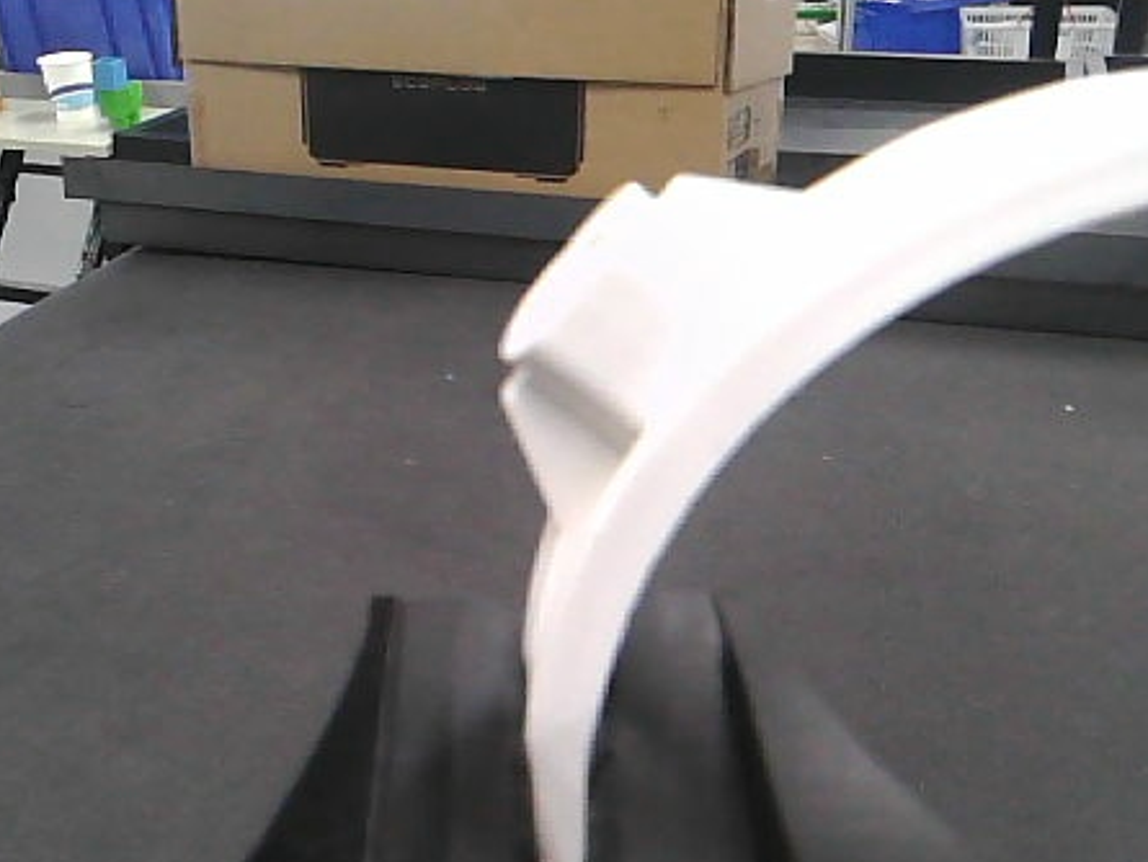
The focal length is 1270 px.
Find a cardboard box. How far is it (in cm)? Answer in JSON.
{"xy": [574, 47], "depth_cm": 94.3}
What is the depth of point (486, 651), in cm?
10.1
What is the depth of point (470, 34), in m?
0.965
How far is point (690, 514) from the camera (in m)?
0.701
